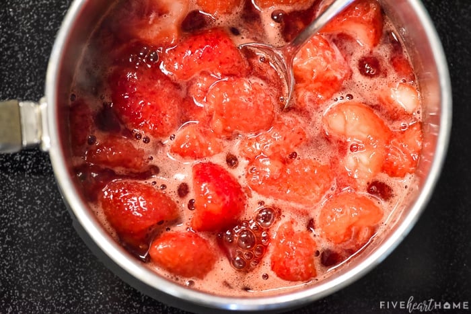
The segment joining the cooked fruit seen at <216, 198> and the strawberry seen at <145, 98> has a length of 5.7 centimetres.
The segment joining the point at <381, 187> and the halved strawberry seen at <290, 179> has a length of 4.4 centimetres.
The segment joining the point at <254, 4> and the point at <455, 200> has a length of 14.0 centimetres.
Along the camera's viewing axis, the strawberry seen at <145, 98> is 39.6 centimetres out.
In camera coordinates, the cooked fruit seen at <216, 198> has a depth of 38.4 centimetres.
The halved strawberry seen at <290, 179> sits 39.6 centimetres from the camera.
